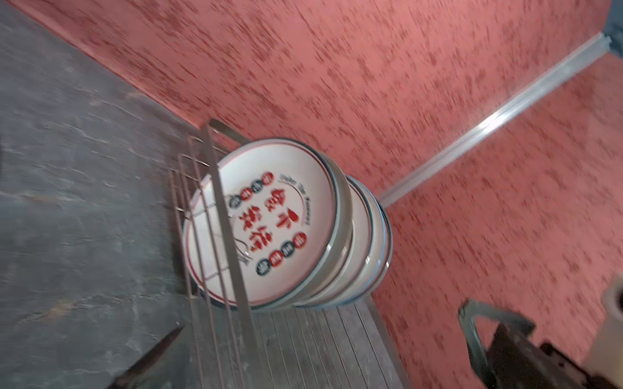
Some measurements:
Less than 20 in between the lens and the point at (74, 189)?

Yes.

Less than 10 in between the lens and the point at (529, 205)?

No.

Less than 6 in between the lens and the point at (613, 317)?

No.

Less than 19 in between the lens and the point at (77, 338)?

Yes.

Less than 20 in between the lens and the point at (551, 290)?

No.

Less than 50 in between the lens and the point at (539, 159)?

Yes.

